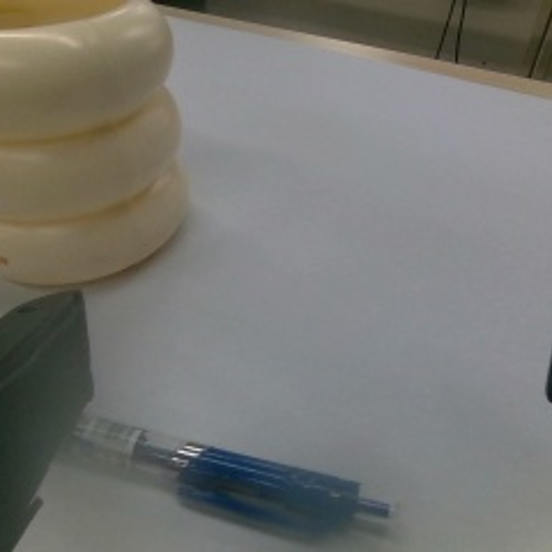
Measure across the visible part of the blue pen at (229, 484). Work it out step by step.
Real size ≈ 1.6 cm
Endpoints: (223, 509), (237, 453)
Size in pixels = √((237 − 223)² + (509 − 453)²) = 58 px
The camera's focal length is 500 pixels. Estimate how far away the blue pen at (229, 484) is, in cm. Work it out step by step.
Depth = focal length × real size ÷ size in pixels = 500 × 1.6 ÷ 58 = 13.8 cm
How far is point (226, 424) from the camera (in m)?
0.16
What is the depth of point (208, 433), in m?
0.16
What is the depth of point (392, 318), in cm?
19.7
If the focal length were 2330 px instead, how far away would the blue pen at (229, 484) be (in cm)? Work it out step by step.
Depth = focal length × real size ÷ size in pixels = 2330 × 1.6 ÷ 58 = 64.3 cm
